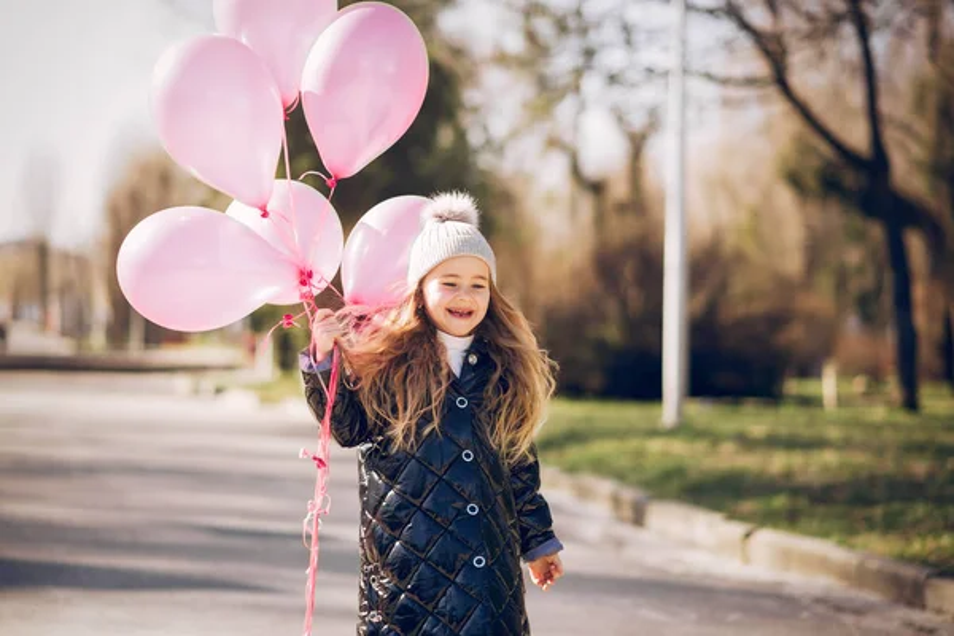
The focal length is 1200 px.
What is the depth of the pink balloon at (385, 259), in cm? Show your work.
Edge pixels: (397, 196), (368, 307)
Real size ≈ 35.9 cm
Size in pixels = sqrt((397 - 368)^2 + (307 - 196)^2) = 115 px
Distance from the camera = focal length * real size / size in pixels = 1200 * 35.9 / 115 = 374.6 cm
